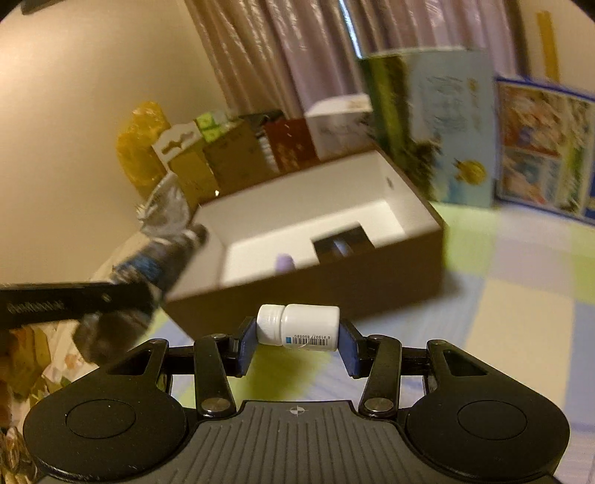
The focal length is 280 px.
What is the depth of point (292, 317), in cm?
13.3
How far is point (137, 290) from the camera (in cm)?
17.3
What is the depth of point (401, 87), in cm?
34.1
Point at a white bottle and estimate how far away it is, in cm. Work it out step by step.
Location: (304, 326)
Edge pixels: (257, 324), (338, 329)
Size in the image = √((338 − 257)² + (329 − 324)²) = 81 px
Real size ≈ 4.0 cm
Distance from the camera = focal length × real size / size in the image = 280 × 4.0 / 81 = 13.8 cm
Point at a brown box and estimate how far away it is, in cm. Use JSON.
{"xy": [265, 220], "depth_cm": 52.1}
